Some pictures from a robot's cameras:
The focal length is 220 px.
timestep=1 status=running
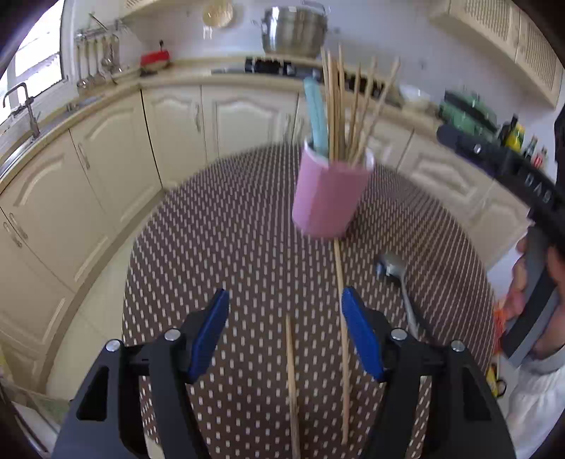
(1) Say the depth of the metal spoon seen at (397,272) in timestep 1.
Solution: 0.249 m
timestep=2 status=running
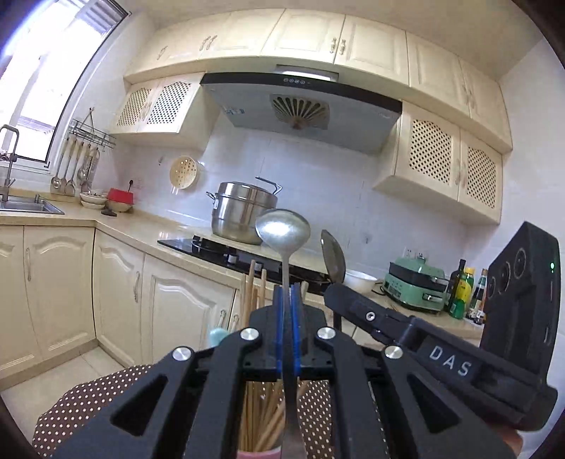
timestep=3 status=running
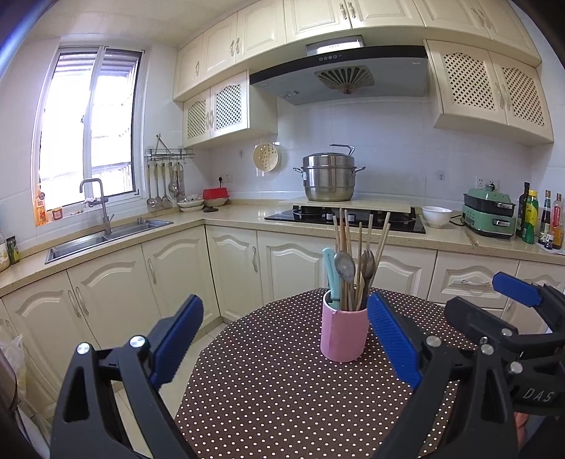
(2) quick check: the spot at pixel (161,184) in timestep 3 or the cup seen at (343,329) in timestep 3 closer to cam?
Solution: the cup seen at (343,329) in timestep 3
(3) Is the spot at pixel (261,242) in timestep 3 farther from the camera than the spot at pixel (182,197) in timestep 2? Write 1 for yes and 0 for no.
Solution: 0
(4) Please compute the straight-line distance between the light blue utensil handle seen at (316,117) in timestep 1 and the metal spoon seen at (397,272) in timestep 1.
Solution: 0.212 m
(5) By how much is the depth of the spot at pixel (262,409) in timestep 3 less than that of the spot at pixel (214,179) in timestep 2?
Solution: 0.997 m
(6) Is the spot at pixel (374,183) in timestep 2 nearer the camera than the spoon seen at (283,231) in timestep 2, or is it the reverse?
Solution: the spoon seen at (283,231) in timestep 2
